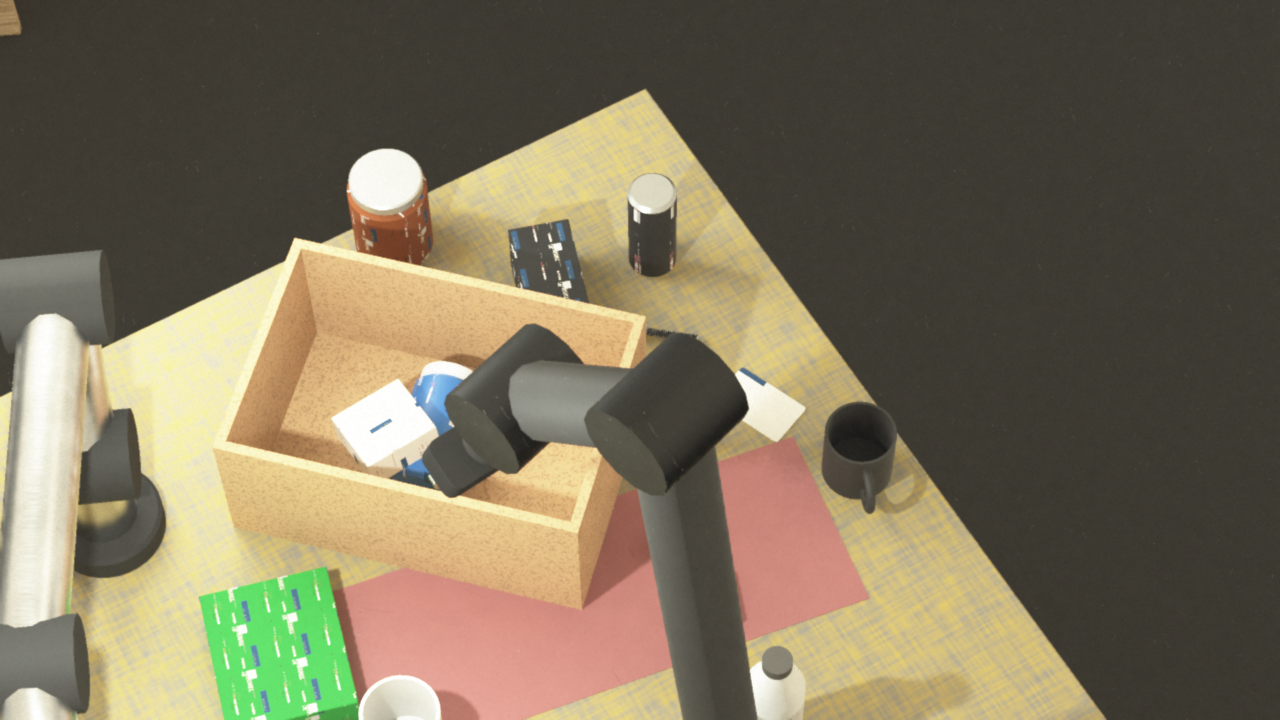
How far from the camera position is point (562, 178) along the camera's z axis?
3.303m

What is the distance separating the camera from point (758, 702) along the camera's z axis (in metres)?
2.817

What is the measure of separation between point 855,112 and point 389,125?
69.8 centimetres

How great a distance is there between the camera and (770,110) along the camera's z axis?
4384 mm

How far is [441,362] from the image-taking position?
10.133 ft

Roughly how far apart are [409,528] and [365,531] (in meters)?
0.058

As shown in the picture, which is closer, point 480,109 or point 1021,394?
point 1021,394

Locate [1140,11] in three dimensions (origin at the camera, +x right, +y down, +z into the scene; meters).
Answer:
(0.767, -0.534, 4.476)

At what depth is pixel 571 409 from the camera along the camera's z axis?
7.666ft

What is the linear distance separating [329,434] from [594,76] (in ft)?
4.636

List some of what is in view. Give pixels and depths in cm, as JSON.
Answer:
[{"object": "bottle", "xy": [778, 686], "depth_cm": 279.8}, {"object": "can", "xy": [652, 224], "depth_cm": 313.8}]

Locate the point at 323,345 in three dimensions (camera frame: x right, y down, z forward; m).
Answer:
(-0.345, -0.016, 3.185)

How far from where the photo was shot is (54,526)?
2.732 metres

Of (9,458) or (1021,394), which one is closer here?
(9,458)

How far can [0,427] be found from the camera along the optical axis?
10.299 feet

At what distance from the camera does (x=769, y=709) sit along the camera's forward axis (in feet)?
9.237

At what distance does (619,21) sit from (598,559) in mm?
1597

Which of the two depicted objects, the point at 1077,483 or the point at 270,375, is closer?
the point at 270,375
